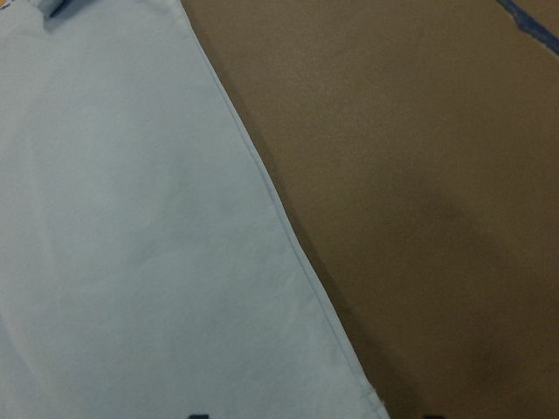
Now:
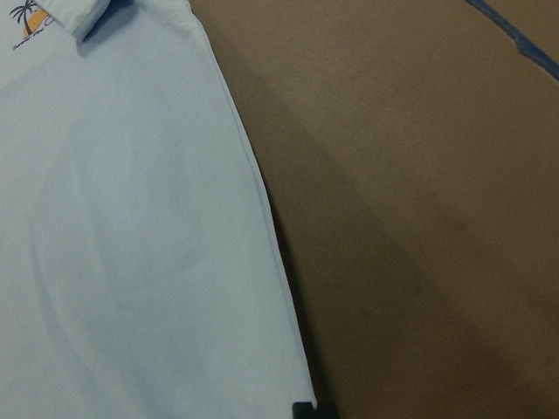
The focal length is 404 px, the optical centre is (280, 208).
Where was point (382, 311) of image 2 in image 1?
[362, 307]
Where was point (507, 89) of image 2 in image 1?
[505, 66]
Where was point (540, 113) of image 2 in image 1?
[540, 92]
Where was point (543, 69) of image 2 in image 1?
[544, 45]
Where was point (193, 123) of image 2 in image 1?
[162, 101]
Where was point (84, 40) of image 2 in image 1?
[51, 15]
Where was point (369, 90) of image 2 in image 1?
[355, 67]
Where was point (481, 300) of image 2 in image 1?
[475, 296]
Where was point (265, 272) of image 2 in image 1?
[232, 263]
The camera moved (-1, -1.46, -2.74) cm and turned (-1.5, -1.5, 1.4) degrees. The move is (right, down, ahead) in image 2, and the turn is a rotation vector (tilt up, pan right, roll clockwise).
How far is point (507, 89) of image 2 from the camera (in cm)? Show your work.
In image 1: (505, 66)
Lens distortion: small
Without the rotation = (505, 66) rotated by (1.5, 1.5, -1.4) degrees = (518, 46)
Shift in y = 46 - 89 = -43 px
Pixels from centre = 46 - 208 = -162 px
Depth = (focal length * move down - pixels from centre * move ahead) / shift = (404 * (-1.46) - (-162) * (-2.74)) / (-43) = (-589.84 - 443.88) / (-43) = -1033.72 / (-43) = 24.0 cm
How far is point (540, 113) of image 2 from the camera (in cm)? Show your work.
In image 1: (540, 92)
Lens distortion: small
Without the rotation = (540, 92) rotated by (1.5, 1.5, -1.4) degrees = (554, 72)
Shift in y = 72 - 113 = -41 px
Pixels from centre = 72 - 208 = -136 px
Depth = (focal length * move down - pixels from centre * move ahead) / shift = (404 * (-1.46) - (-136) * (-2.74)) / (-41) = (-589.84 - 372.64) / (-41) = -962.48 / (-41) = 23.5 cm
